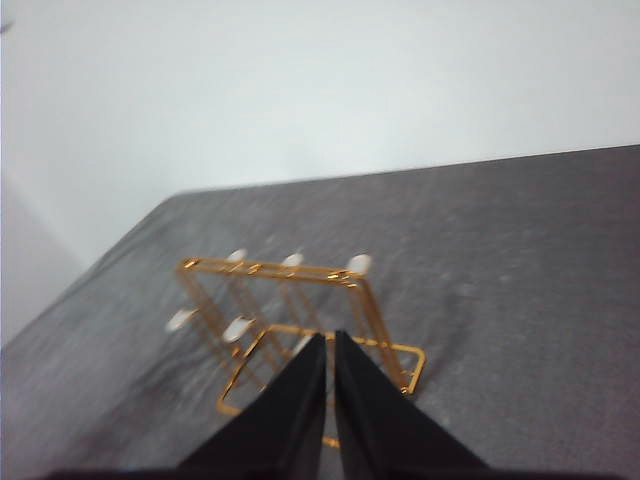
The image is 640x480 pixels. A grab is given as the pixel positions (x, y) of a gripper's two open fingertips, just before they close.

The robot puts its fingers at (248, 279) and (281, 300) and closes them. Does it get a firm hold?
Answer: No

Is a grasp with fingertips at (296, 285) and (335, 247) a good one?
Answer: No

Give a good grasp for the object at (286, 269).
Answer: [[271, 302], [288, 282]]

